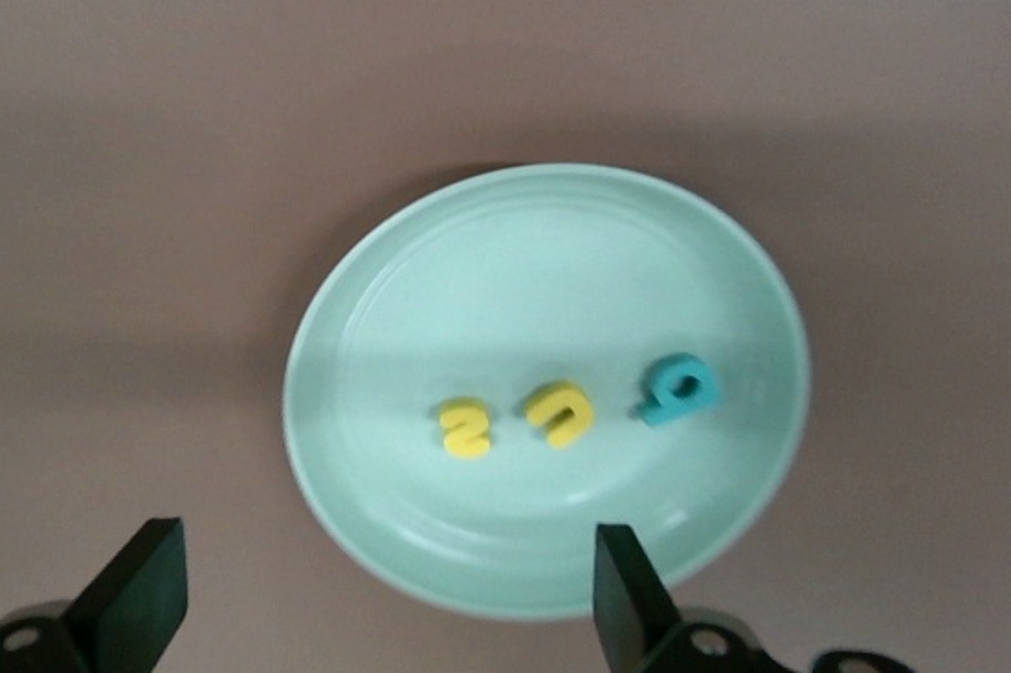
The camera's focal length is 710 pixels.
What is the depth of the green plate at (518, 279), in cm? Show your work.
Physical size: about 19.7 cm
Edge pixels: (296, 476), (793, 304)
Apparent size = sqrt((793 - 296)^2 + (476 - 304)^2) = 526 px
Depth = focal length * physical size / apparent size = 710 * 19.7 / 526 = 26.6 cm
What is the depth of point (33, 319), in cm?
27.9
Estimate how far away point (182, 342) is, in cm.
28.4
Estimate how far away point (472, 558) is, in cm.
31.1
